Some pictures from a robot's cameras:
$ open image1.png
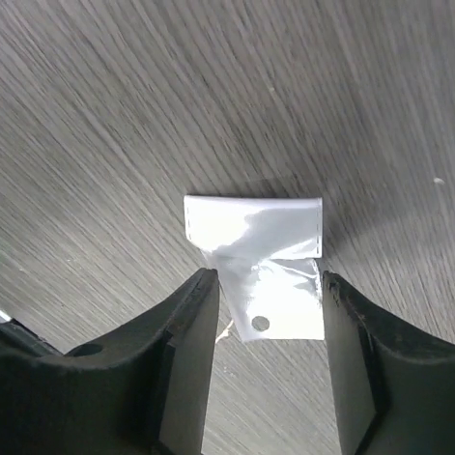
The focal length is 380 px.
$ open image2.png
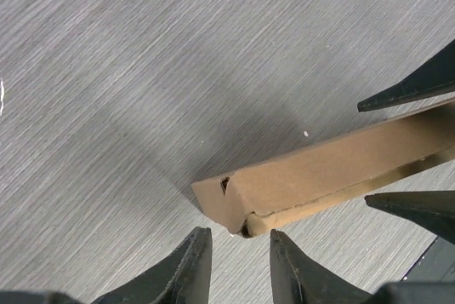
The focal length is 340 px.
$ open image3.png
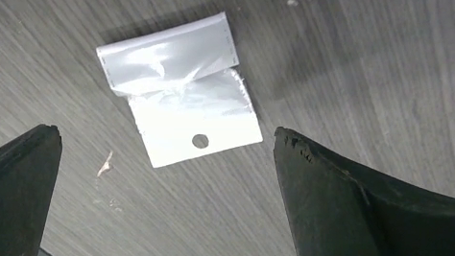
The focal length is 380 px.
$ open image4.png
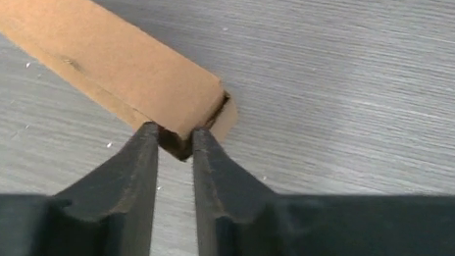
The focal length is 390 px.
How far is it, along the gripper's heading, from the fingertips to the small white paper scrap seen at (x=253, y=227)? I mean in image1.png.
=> 0.6 inches
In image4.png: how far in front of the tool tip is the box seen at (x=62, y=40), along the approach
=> 1.4 inches
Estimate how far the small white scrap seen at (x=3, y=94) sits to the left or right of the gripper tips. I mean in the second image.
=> Left 6.7 inches
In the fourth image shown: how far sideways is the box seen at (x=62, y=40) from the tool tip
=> Left 1.8 inches
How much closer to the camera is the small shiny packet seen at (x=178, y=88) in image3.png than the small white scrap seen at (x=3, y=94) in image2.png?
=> 3.3 inches
